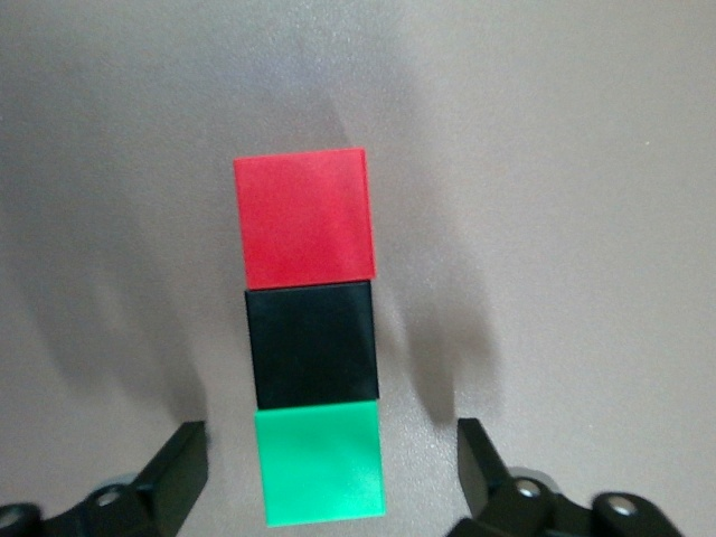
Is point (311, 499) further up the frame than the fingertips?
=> No.
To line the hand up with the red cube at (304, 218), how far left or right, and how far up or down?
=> Left 0.4 cm, up 7.9 cm.
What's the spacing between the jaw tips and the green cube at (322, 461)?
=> 4.4 cm.
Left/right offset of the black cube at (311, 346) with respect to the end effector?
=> Left 0.3 cm.
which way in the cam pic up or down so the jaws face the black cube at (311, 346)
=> Up.
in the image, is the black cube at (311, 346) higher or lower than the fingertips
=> Higher.
